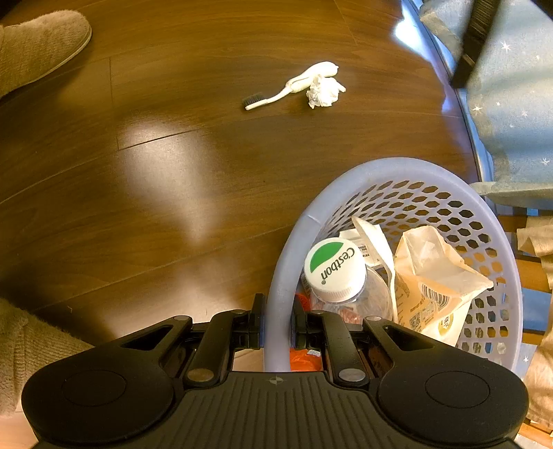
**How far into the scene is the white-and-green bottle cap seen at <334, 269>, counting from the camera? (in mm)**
Roughly 105mm

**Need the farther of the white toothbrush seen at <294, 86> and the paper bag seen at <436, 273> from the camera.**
The white toothbrush

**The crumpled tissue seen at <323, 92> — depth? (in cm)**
Roughly 30.1cm

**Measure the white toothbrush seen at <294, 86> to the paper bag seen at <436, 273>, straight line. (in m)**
Roughly 0.281m

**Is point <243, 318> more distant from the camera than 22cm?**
No

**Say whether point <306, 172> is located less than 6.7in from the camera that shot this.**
No

